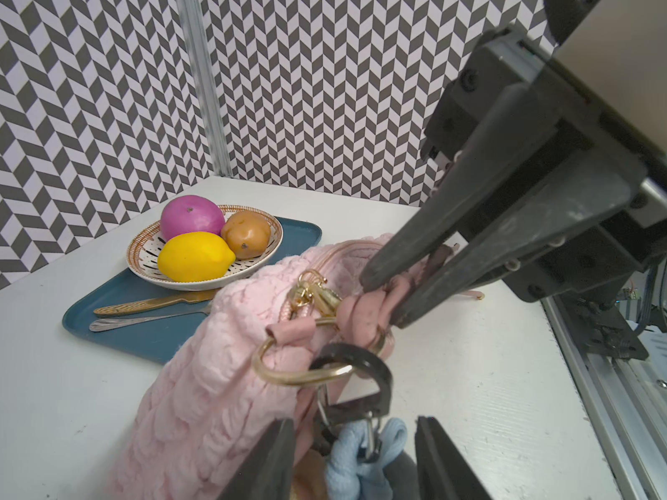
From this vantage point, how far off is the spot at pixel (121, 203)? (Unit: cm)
48.9 cm
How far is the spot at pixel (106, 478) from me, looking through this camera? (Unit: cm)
19.6 cm
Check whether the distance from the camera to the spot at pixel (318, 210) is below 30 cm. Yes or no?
no
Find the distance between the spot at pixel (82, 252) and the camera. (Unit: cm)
42.1 cm
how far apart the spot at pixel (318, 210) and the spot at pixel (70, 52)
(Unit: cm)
41.8 cm
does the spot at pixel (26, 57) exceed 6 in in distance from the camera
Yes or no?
yes
